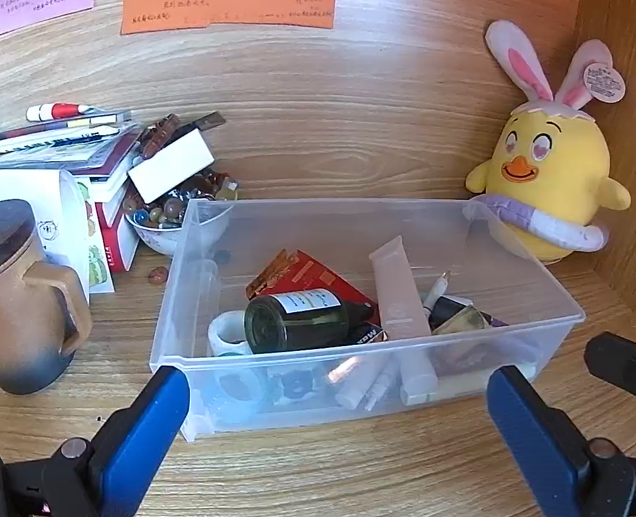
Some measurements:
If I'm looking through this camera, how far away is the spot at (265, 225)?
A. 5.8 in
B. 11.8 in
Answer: B
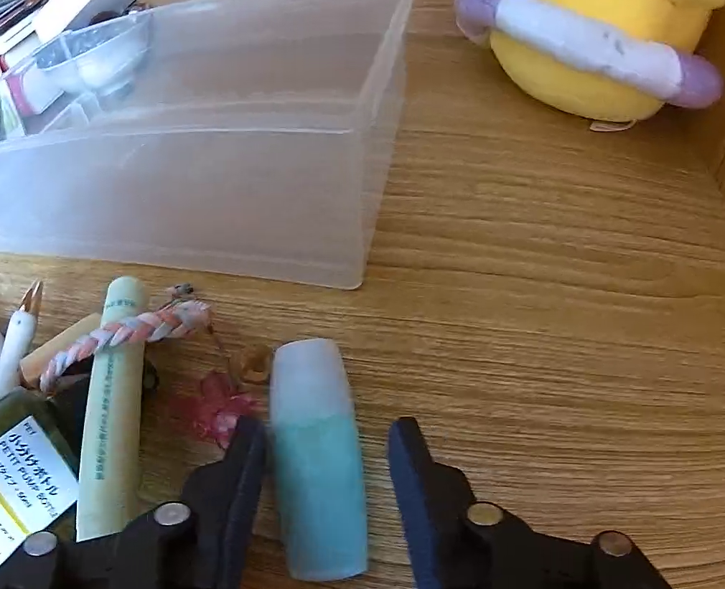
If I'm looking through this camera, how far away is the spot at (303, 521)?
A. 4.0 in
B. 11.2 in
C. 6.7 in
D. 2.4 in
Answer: A
